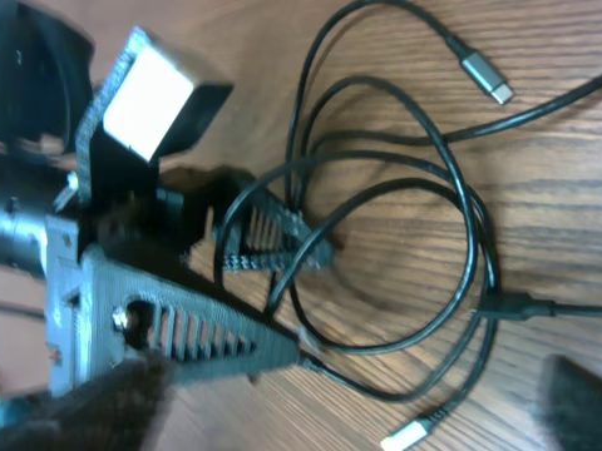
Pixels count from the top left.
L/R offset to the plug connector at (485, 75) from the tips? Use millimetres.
Should be 57 mm to the right.
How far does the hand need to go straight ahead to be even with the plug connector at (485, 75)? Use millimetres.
Close to 129 mm.
